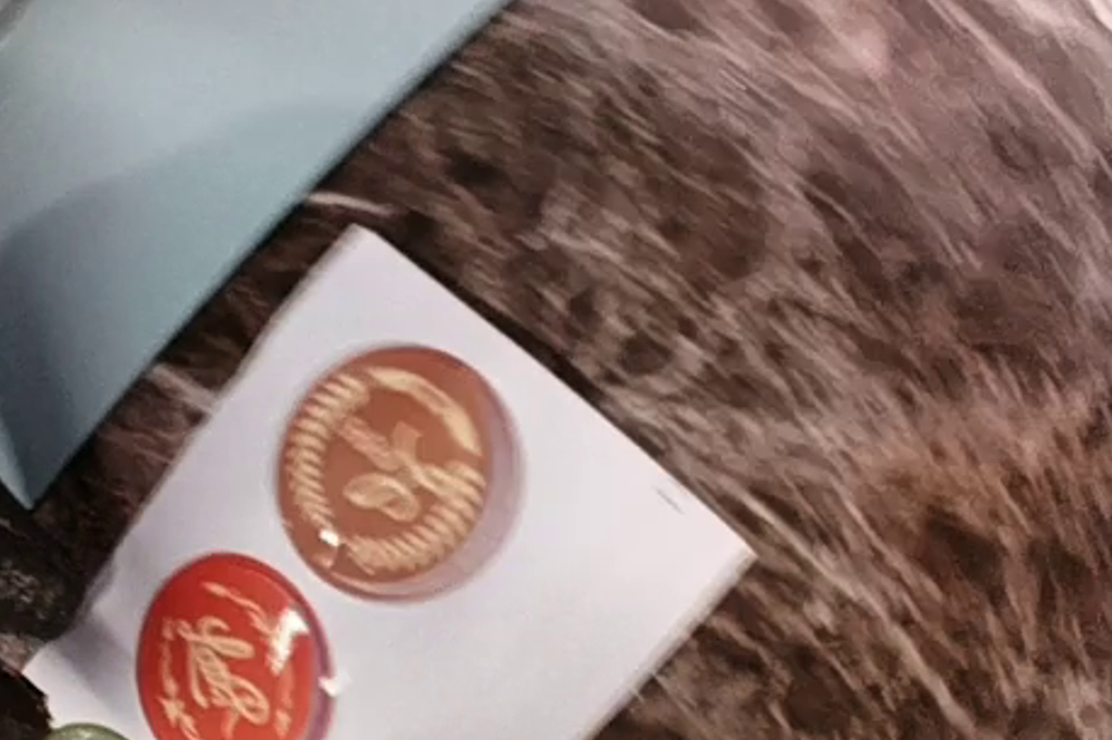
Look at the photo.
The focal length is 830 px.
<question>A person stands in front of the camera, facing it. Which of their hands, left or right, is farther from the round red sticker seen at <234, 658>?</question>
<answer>Left</answer>
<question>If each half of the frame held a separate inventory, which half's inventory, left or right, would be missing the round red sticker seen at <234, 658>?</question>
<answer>Right</answer>
